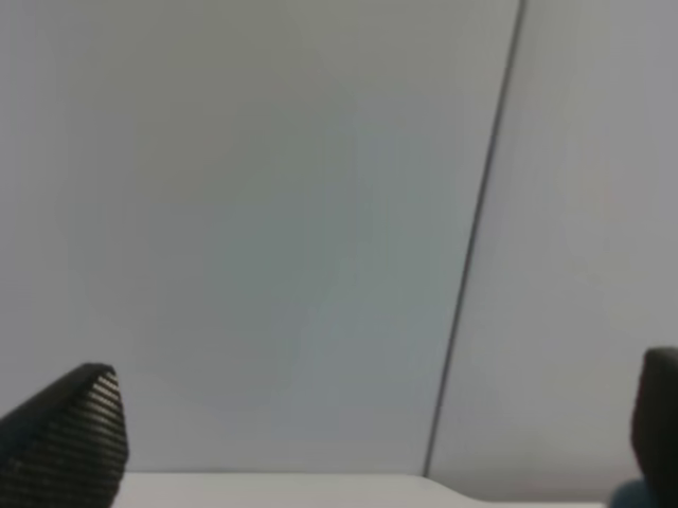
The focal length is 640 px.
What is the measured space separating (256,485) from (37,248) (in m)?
0.231

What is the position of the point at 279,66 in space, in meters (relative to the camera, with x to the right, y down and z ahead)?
(-0.039, -0.122, 0.427)

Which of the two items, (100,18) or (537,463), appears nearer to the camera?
(100,18)

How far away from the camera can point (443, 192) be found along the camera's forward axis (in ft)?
1.553

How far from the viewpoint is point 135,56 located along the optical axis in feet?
1.355

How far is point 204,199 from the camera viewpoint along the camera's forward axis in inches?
17.81

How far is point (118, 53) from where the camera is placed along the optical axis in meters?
0.411

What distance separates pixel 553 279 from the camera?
513 mm

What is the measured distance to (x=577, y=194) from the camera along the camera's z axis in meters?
0.488

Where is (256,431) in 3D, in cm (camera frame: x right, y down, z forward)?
(-6.5, 14.4, 51.6)

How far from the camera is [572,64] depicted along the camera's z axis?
17.90 inches

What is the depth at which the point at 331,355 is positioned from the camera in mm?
504

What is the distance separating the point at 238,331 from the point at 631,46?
34.9cm

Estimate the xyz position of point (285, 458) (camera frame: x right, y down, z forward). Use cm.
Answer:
(-4.2, 16.9, 52.4)

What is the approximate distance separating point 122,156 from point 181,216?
0.056 metres

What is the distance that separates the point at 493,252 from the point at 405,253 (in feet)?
0.228

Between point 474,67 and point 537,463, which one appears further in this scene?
point 537,463

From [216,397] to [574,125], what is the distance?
336 mm

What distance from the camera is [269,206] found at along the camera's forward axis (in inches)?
18.11

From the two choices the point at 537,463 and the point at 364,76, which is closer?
the point at 364,76

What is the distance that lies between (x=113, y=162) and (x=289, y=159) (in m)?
0.118
